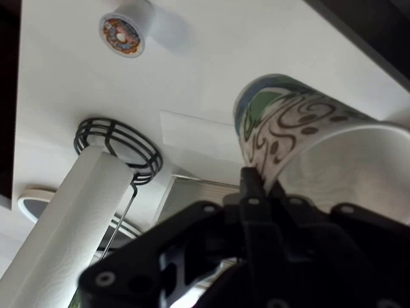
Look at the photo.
Input: What is the depth value of the cup at (286, 115)?
Output: The camera is separated from the cup at (286, 115) by 159 millimetres.
Input: What is the depth value of the spot at (53, 91)?
Output: The camera is separated from the spot at (53, 91) by 508 millimetres.
Input: What is the depth value of the spot at (96, 121)?
Output: The camera is separated from the spot at (96, 121) by 526 millimetres.
Input: What is the depth value of the spot at (287, 117)?
Output: The camera is separated from the spot at (287, 117) by 157 millimetres.
Input: What is the depth value of the spot at (46, 191)?
Output: The camera is separated from the spot at (46, 191) by 828 millimetres.
Input: What is the depth value of the spot at (180, 257)?
Output: The camera is separated from the spot at (180, 257) by 102 millimetres.
Input: Find the real distance, not the image one, between the cup at (286, 115) and the spot at (53, 91).
Output: A string stretched from the cup at (286, 115) to the spot at (53, 91) would measure 461 millimetres.
Input: What's the straight distance from the spot at (12, 181) over to the spot at (46, 191)?
Output: distance from the spot at (12, 181) to the spot at (46, 191) is roughly 164 millimetres
